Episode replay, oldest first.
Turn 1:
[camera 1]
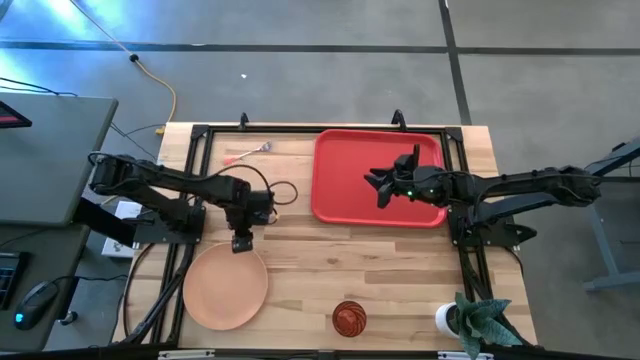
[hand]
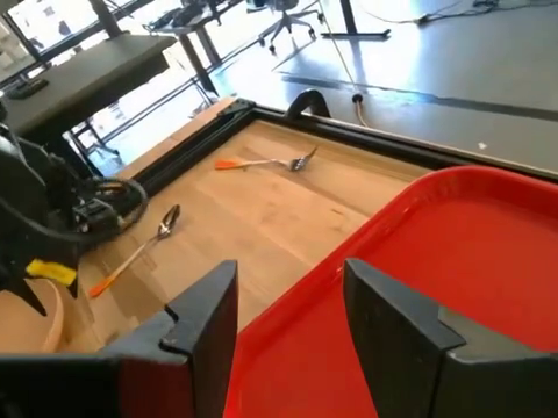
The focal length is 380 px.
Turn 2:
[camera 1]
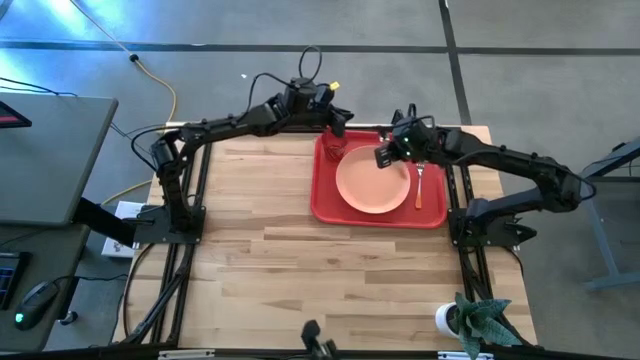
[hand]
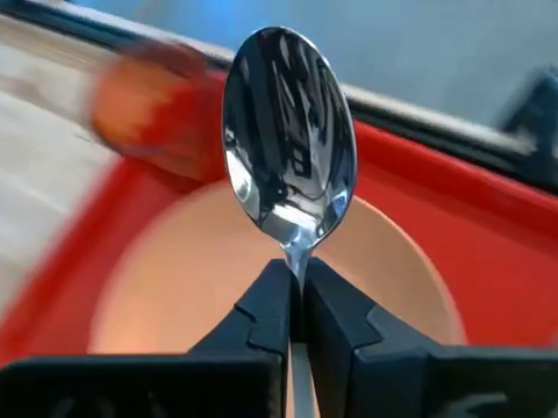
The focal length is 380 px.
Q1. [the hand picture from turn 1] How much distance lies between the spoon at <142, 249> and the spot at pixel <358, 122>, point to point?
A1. approx 6.4 feet

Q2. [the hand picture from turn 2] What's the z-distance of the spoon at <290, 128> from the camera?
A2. Somewhere near 0.3 feet.

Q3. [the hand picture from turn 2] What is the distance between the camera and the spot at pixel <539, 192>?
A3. Roughly 1.0 feet from the viewpoint.

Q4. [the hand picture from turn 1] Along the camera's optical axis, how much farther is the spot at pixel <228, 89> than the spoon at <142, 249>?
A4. I'd say 9.4 feet.

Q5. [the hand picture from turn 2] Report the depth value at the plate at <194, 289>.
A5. Roughly 1.0 feet from the viewpoint.

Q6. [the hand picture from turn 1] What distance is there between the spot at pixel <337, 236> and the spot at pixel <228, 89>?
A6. I get 10.6 feet.

